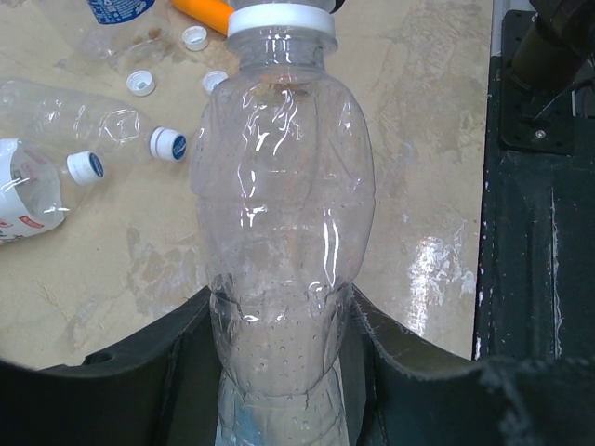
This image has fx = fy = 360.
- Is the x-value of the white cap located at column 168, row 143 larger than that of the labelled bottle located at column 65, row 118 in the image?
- yes
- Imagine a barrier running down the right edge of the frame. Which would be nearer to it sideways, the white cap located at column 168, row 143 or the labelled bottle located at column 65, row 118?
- the white cap
